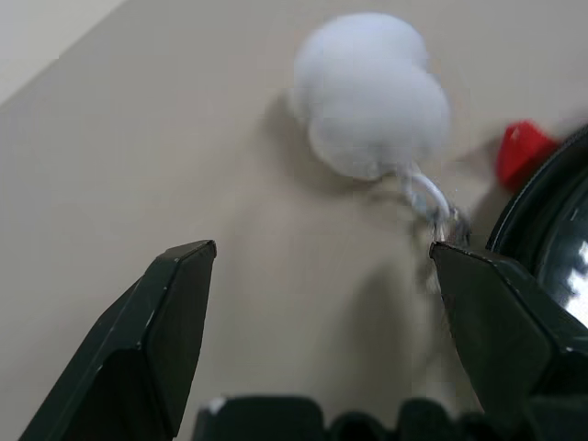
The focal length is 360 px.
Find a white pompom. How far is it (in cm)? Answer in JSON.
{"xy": [373, 92], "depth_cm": 11.6}
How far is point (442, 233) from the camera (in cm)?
12.4
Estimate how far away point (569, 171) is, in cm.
11.4
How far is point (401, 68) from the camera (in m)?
0.118
